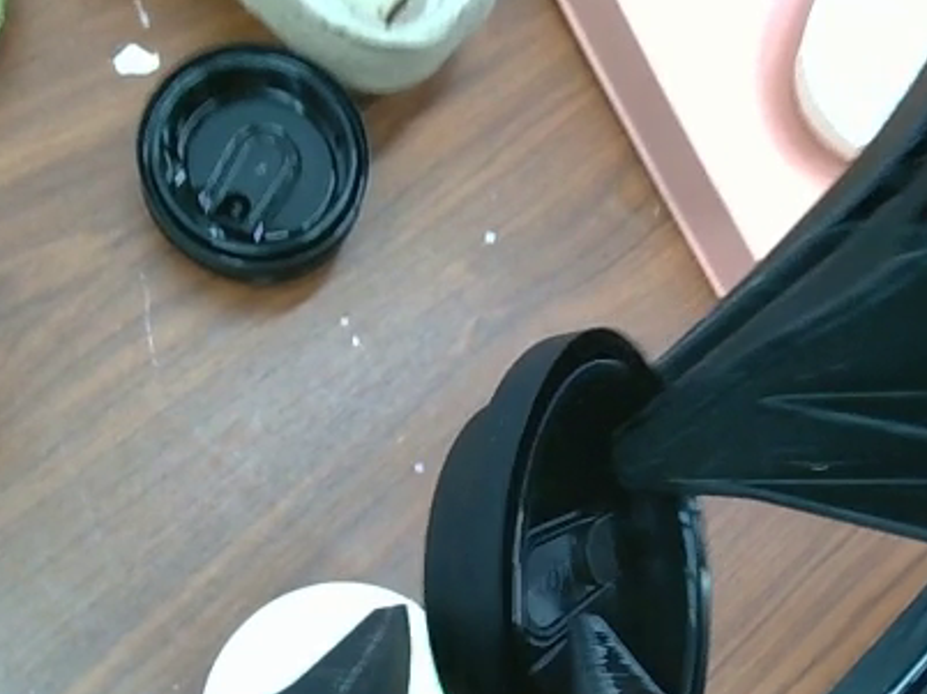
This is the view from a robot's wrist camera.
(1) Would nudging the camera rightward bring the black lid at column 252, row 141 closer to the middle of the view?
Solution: No.
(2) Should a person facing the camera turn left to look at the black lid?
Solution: No.
